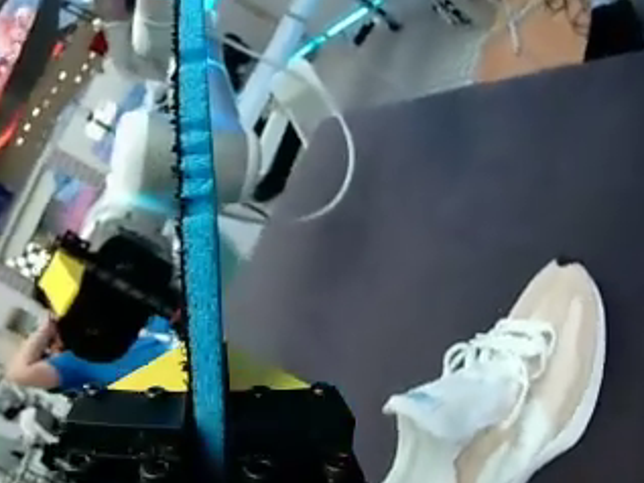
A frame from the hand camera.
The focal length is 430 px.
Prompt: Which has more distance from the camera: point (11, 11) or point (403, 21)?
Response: point (11, 11)

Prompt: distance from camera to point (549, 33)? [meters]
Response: 1.55 m

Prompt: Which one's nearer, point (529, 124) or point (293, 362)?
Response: point (529, 124)

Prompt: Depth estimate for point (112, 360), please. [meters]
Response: 0.32 m

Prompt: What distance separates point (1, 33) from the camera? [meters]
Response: 4.50 m

